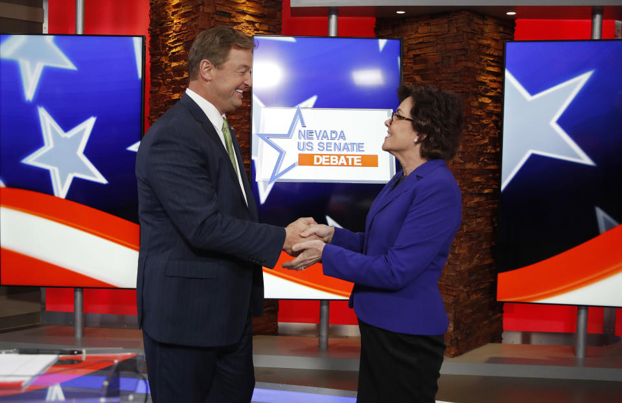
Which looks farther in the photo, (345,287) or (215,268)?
(345,287)

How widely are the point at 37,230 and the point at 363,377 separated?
2881mm

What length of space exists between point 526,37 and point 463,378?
2.72 metres

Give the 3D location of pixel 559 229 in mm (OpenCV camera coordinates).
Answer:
(1726, 194, 3777)

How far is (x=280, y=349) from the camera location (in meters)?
4.03

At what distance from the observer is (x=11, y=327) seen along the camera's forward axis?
4402 millimetres

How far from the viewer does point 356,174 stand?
371 centimetres

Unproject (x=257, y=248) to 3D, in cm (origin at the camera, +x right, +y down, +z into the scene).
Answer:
(-18, 16, 186)

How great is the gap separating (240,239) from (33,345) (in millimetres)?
2937

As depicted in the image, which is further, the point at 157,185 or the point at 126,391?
the point at 157,185

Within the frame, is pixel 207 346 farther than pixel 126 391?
Yes

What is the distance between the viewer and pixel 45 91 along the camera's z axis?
3799mm

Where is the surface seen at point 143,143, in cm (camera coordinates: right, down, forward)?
(-57, -20, 186)

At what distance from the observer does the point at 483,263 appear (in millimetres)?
4152

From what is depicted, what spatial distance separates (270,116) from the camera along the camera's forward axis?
146 inches

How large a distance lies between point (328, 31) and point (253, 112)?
89cm

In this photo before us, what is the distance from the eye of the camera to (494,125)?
4.18 meters

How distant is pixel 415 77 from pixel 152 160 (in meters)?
2.77

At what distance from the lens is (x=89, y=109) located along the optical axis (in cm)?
380

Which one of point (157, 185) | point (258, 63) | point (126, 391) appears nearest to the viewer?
point (126, 391)

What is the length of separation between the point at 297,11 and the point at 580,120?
2136 mm

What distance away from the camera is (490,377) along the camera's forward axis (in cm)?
393

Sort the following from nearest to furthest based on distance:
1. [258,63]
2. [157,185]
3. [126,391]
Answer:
[126,391] → [157,185] → [258,63]
